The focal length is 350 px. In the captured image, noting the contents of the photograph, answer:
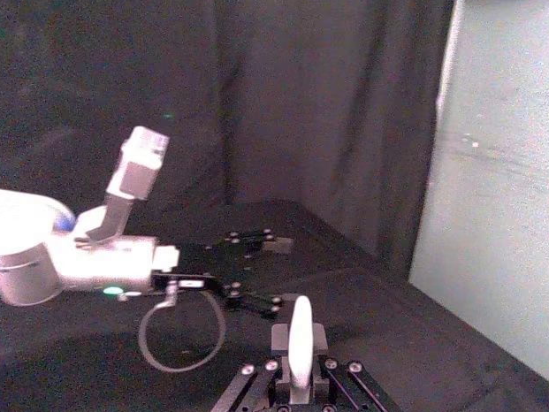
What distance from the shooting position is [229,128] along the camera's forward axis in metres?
0.765

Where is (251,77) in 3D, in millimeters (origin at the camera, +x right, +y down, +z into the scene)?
(-49, -273, 736)

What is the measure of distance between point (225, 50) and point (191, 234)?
0.376 m

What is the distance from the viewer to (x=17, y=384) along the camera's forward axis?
1.177 ft

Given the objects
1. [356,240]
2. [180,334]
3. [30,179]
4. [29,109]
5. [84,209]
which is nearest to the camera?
[180,334]

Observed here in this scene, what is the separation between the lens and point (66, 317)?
0.453 meters

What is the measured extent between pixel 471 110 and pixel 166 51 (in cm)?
63.4

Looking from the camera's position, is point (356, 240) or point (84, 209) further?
point (356, 240)

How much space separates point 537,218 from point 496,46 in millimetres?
338

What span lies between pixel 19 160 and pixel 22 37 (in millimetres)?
226

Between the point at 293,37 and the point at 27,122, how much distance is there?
545 mm

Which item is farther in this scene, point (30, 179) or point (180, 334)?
point (30, 179)

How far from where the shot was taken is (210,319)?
18.03 inches

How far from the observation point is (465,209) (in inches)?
30.26

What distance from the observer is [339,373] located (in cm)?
12.6

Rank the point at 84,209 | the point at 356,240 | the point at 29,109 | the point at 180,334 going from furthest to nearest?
the point at 356,240 > the point at 84,209 > the point at 29,109 > the point at 180,334

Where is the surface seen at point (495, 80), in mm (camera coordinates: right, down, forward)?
(432, -247, 675)

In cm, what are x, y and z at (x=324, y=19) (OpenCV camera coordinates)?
(10.2, -38.3, 71.0)

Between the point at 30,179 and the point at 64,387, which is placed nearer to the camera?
the point at 64,387

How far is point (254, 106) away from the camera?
76.2 cm

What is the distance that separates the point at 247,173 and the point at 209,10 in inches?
13.64

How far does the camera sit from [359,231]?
35.91 inches

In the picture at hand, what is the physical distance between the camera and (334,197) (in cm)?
87.6
